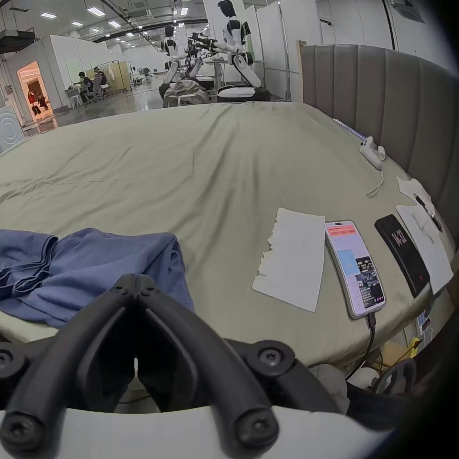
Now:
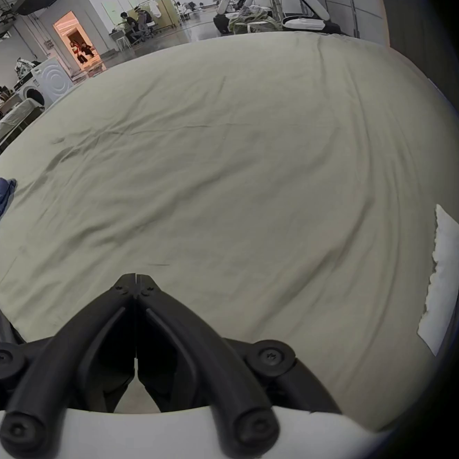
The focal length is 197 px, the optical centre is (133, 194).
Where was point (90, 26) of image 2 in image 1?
[50, 79]
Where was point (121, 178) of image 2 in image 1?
[45, 210]
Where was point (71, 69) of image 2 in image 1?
[24, 118]
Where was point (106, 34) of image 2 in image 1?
[63, 89]
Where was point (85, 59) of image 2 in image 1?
[39, 111]
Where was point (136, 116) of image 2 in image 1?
[63, 173]
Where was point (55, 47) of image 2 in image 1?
[14, 94]
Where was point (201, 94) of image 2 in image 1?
[108, 160]
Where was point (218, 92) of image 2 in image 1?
[119, 159]
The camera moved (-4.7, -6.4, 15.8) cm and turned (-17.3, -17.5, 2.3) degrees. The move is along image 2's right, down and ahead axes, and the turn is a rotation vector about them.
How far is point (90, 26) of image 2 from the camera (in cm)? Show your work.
In image 1: (50, 79)
Lens distortion: too large to triangulate
Estimated depth ~ 528.8 cm
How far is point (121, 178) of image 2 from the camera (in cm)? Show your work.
In image 1: (45, 210)
Lens distortion: too large to triangulate
Estimated depth ~ 27.5 cm
